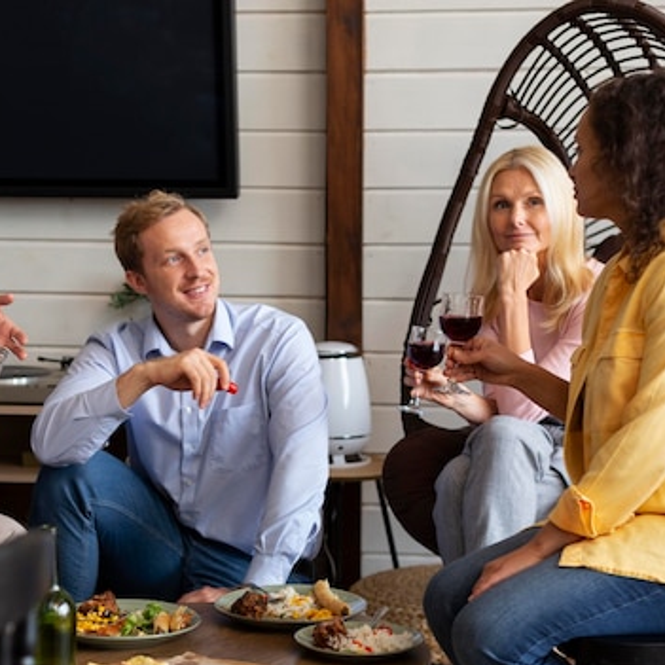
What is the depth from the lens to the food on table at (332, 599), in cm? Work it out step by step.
Edge pixels: (315, 582), (347, 616)
Actual span parallel to the image plane ≈ 7.5 cm
Span in pixels = √((347 − 315)² + (616 − 582)²) = 47 px
Focal length ≈ 1570 px
Distance from the camera = focal length × actual span / span in pixels = 1570 × 7.5 / 47 = 250.5 cm
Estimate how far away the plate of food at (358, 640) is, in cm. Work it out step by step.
Edge pixels: (294, 640), (424, 640)
Actual span parallel to the image plane ≈ 19.1 cm
Span in pixels = 424 − 294 = 130 px
Distance from the camera = focal length × actual span / span in pixels = 1570 × 19.1 / 130 = 230.7 cm
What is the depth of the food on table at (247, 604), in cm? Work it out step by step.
Edge pixels: (230, 606), (267, 606)
Actual span parallel to the image plane ≈ 5.9 cm
Span in pixels = 267 − 230 = 37 px
Distance from the camera = focal length × actual span / span in pixels = 1570 × 5.9 / 37 = 250.4 cm
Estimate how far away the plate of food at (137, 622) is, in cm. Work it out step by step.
Edge pixels: (75, 622), (199, 622)
Actual span parallel to the image plane ≈ 19.2 cm
Span in pixels = 199 − 75 = 124 px
Distance from the camera = focal length × actual span / span in pixels = 1570 × 19.2 / 124 = 243.1 cm
